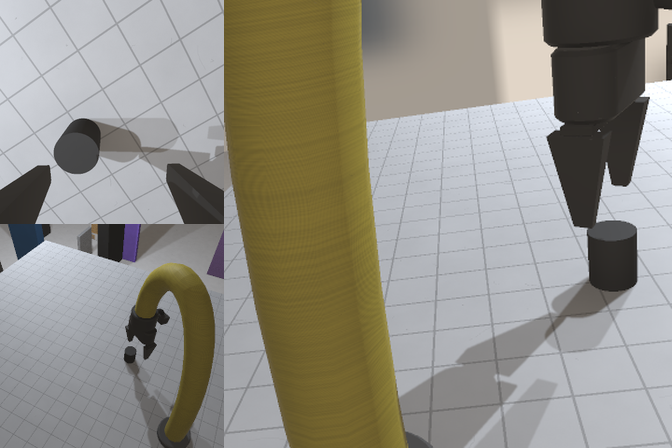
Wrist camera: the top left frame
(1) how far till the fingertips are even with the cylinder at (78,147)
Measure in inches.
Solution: 1.4
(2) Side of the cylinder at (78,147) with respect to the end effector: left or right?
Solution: left
